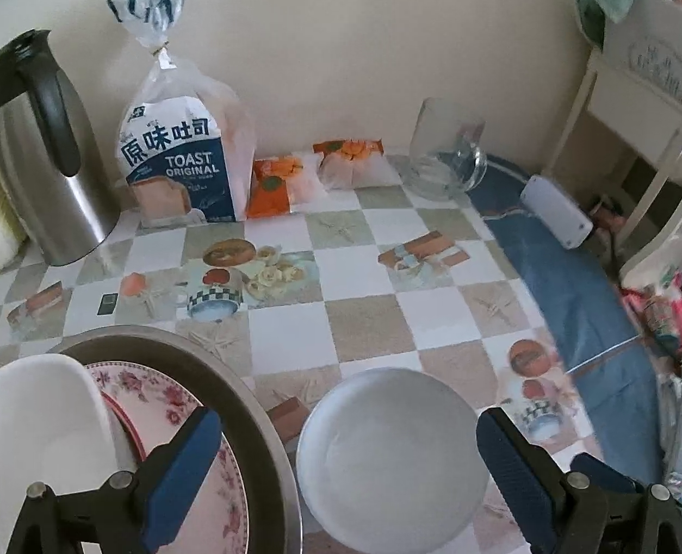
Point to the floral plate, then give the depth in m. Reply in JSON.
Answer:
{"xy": [216, 483], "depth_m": 0.157}

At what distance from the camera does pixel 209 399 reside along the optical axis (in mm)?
173

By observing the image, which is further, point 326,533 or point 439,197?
point 439,197

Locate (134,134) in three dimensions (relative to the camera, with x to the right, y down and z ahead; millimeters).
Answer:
(-190, -139, 247)

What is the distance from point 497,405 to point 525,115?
19.67 inches

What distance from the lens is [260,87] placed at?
0.38m

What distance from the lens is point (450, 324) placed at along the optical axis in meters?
0.29

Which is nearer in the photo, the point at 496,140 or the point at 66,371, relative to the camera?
the point at 66,371

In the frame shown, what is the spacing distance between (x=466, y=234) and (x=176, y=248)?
0.33 meters

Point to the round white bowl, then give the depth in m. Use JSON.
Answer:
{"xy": [391, 461], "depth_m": 0.187}

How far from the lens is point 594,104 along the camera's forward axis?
0.39 metres

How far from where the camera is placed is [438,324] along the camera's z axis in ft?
0.94

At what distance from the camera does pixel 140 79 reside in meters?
0.32

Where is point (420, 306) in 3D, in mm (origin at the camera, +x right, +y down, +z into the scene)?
(73, 26, 300)

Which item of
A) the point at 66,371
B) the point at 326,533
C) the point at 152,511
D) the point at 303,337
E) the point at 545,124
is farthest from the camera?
the point at 545,124

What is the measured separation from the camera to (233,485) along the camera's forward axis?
0.15 metres

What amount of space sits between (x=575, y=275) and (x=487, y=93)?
0.31m

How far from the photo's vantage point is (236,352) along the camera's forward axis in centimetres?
25.5

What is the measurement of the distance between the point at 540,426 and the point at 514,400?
0.115 ft

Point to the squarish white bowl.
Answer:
(31, 451)

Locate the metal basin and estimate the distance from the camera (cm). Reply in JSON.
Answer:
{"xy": [261, 435], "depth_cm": 16.1}
